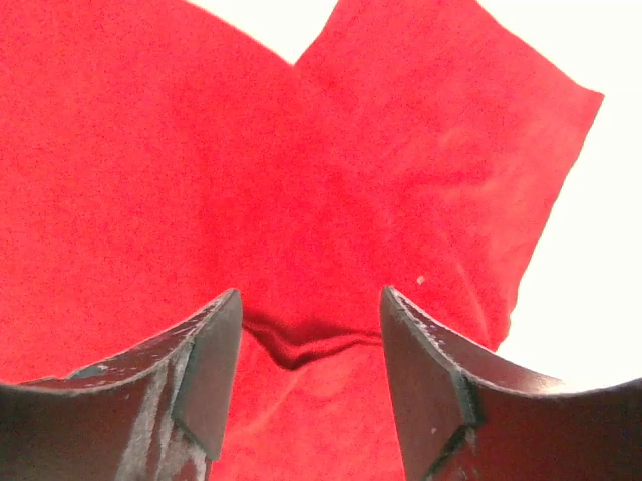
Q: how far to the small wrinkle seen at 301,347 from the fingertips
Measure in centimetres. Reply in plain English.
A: The Euclidean distance from the gripper fingertips to the small wrinkle seen at 301,347 is 8.2 cm.
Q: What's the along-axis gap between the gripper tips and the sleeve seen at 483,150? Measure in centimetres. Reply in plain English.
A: The approach depth from the fingertips to the sleeve seen at 483,150 is about 12.0 cm.
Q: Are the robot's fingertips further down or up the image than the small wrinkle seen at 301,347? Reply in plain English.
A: The robot's fingertips are further up in the image.
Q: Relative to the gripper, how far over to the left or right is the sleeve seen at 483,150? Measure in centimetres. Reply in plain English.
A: The left/right displacement of the sleeve seen at 483,150 relative to the tool tip is 10.5 cm to the right.
